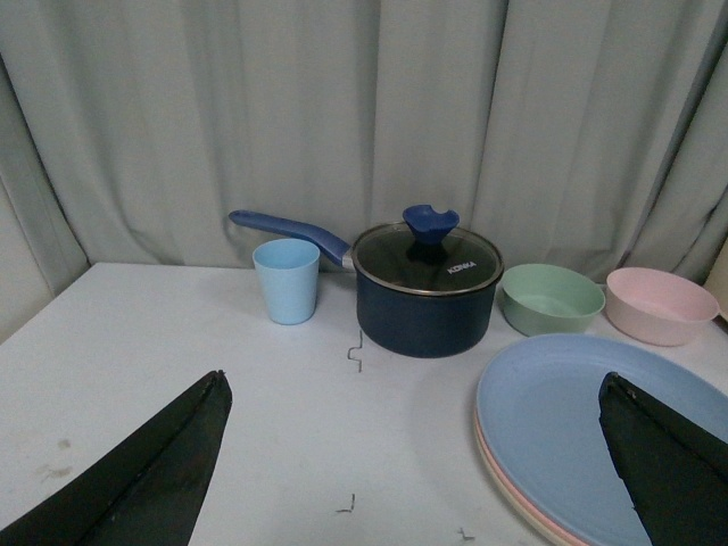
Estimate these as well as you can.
[request] Give me the side offset to the light blue plate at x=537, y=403, measured from the fingertips.
a) 15.6 centimetres right
b) 15.6 centimetres left
[reply] a) 15.6 centimetres right
[request] In the end effector frame, what up/down move lines me up with the light blue plate?
a) 24.6 centimetres up
b) 24.6 centimetres down
[reply] b) 24.6 centimetres down
[request] Teleop check — nudging the hand 10 centimetres forward, would it still be short of the light blue plate?
a) Yes
b) No
[reply] a) Yes
